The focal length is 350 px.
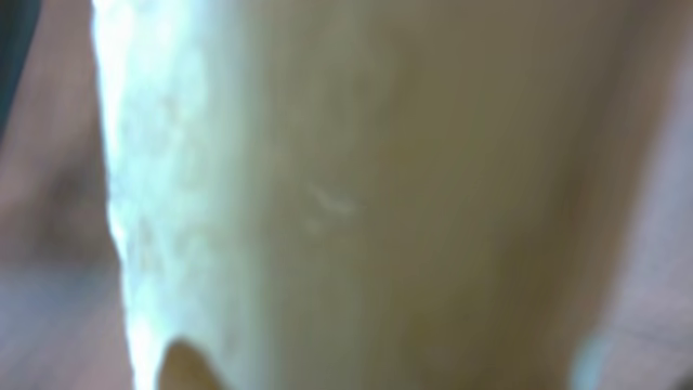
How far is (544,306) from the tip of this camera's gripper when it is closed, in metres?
0.152

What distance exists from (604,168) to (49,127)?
1.514 feet

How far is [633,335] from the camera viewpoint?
0.592 feet

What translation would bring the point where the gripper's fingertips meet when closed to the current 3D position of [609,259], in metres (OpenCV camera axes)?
(0.142, 0.000, 0.091)

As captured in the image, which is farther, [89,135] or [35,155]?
[35,155]

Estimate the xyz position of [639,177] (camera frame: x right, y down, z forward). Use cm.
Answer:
(15.6, -0.9, 18.3)

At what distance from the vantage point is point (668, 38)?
0.182 m

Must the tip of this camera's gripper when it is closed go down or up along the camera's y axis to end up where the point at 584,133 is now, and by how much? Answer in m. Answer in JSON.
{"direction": "up", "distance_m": 0.068}

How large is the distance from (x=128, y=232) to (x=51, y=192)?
0.368 ft

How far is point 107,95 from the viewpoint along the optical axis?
0.315m

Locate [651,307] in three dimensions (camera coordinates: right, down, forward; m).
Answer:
(0.158, 0.058, 0.179)

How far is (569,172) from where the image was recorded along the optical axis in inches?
7.61

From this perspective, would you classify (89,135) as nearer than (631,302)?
No

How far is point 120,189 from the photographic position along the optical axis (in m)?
0.304

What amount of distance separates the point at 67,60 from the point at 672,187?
484mm

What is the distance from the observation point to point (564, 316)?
191 mm

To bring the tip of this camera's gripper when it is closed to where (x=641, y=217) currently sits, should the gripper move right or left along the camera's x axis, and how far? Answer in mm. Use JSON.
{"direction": "right", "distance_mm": 156}

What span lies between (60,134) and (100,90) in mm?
64

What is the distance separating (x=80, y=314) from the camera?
31.7cm

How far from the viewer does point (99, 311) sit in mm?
309

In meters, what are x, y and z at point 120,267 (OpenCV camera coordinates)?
(-0.193, 0.064, 0.303)

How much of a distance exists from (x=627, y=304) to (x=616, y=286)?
1.0 centimetres

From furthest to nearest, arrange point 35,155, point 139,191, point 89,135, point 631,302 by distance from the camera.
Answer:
point 35,155
point 89,135
point 139,191
point 631,302

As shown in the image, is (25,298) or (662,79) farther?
(25,298)

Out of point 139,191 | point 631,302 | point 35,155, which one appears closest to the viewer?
point 631,302

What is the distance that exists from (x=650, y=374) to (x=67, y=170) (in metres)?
0.460

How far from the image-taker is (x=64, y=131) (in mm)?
336
